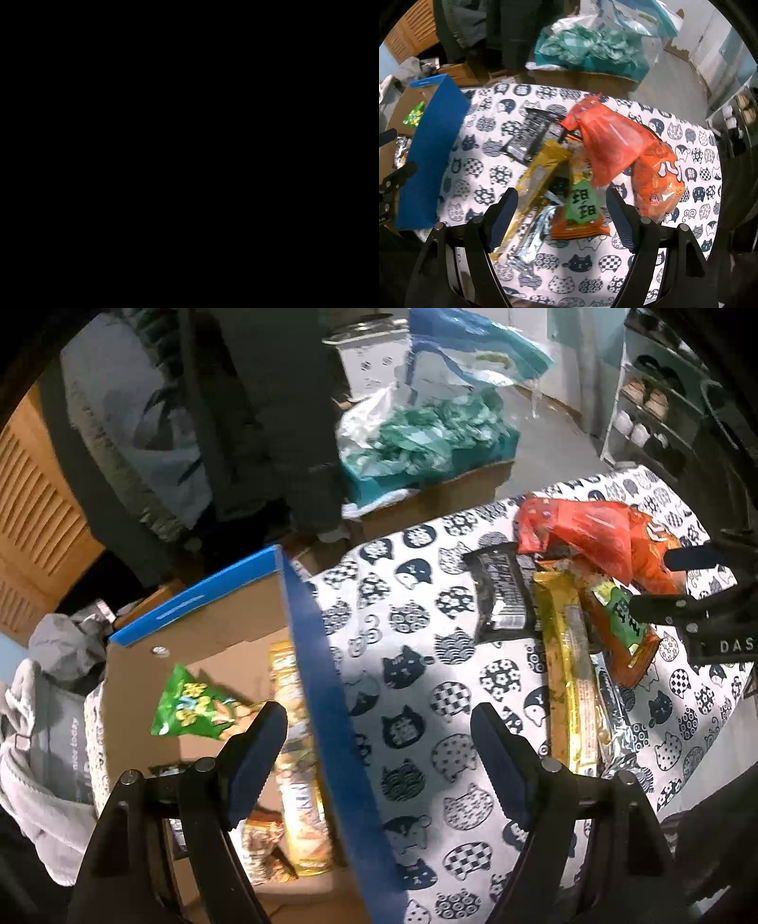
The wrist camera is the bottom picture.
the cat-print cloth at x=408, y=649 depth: 0.255m
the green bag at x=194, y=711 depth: 0.215m
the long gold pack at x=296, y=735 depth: 0.228m
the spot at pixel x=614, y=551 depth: 0.212m
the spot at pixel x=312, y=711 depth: 0.157m
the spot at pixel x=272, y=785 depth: 0.237m
